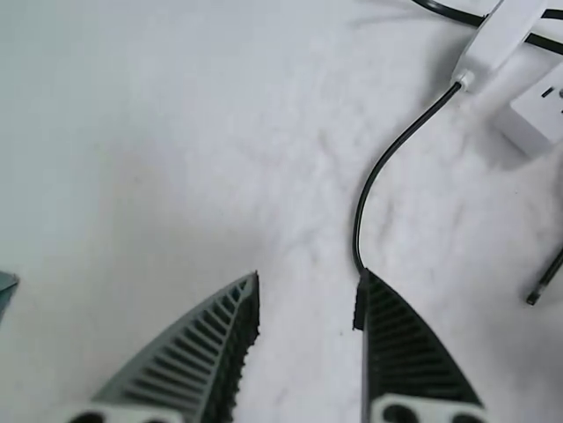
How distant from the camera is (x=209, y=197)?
22.2cm

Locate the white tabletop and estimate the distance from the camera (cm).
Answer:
(132,132), 24.4 cm

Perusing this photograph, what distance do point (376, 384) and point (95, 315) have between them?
0.572ft

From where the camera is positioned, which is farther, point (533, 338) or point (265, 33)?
point (265, 33)

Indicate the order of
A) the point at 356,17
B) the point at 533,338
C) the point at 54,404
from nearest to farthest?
1. the point at 533,338
2. the point at 54,404
3. the point at 356,17

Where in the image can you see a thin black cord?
[380,164]

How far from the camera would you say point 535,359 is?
0.174m

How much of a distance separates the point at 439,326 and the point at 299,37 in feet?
0.605

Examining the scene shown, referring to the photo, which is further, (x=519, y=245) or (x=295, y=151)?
(x=295, y=151)

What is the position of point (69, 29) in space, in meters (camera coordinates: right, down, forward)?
(-0.149, -0.129, 0.280)

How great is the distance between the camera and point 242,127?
234 millimetres

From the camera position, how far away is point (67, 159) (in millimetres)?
245

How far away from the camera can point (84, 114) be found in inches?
10.00

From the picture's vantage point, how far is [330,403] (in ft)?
0.593

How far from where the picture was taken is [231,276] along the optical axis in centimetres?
20.6

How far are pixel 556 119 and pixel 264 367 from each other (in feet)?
0.590

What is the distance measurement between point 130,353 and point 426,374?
162 millimetres

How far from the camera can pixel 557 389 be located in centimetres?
16.9

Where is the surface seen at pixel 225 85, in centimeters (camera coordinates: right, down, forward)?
(-3.5, -7.9, 24.5)

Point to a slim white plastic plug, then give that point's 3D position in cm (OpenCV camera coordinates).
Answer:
(505, 32), at (11.0, -8.8, 19.5)
